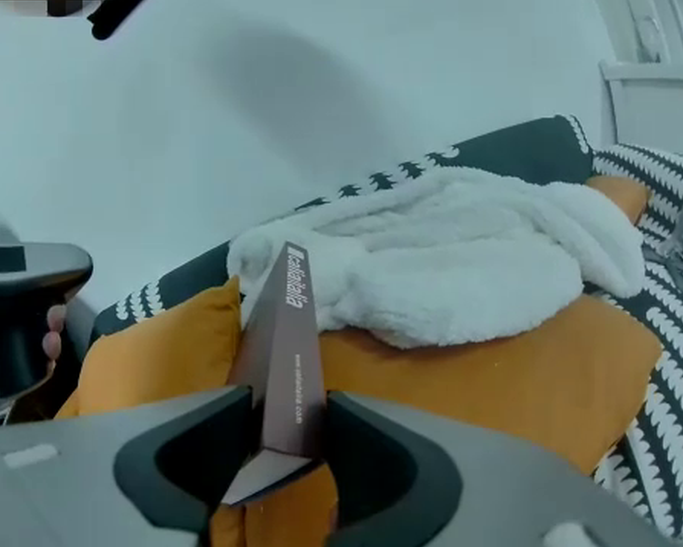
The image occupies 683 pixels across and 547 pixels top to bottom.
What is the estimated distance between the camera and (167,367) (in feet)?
0.772

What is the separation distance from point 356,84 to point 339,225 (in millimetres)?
303

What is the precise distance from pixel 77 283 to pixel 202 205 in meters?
0.377

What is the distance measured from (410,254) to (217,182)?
1.309 feet

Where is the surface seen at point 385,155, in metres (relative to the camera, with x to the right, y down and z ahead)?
(0.099, -0.244, 0.461)

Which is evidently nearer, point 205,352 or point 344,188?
point 205,352

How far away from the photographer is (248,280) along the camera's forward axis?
0.367 metres

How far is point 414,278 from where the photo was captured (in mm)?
240

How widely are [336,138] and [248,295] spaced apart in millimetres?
350

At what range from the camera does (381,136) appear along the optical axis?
446 mm

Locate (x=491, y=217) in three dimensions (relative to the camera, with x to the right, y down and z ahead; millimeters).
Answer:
(171, -62, 248)

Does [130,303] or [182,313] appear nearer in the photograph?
[182,313]

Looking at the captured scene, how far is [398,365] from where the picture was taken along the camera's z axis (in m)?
0.220

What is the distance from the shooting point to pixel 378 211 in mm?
365

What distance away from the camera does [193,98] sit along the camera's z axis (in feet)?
1.106

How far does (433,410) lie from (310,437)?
0.133 meters

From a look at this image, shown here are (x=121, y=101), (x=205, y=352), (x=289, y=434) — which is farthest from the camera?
(x=121, y=101)

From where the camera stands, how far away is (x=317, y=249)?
341 mm

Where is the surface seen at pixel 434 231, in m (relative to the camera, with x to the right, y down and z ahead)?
(0.113, -0.050, 0.277)

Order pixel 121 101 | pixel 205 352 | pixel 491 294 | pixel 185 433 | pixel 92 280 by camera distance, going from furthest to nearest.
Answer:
1. pixel 92 280
2. pixel 121 101
3. pixel 205 352
4. pixel 491 294
5. pixel 185 433

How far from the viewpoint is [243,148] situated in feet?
1.323

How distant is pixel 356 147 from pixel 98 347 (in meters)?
0.681
